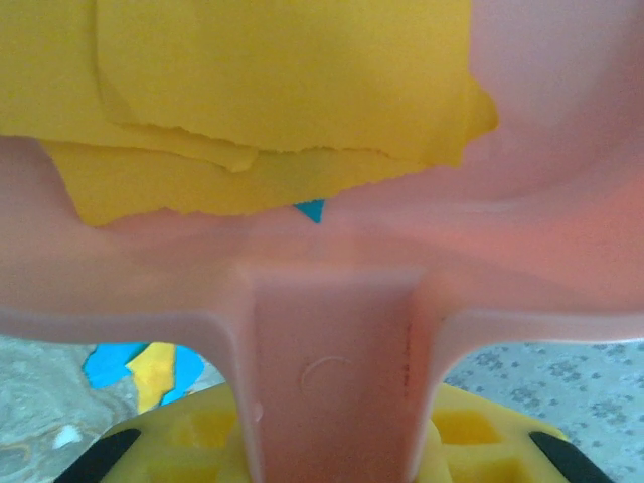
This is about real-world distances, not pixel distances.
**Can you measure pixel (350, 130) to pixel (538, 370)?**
0.785 m

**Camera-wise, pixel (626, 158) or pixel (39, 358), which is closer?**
Pixel (626, 158)

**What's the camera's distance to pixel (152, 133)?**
0.067 m

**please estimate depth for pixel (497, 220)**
0.071 m

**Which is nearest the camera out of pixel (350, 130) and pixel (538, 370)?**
Pixel (350, 130)

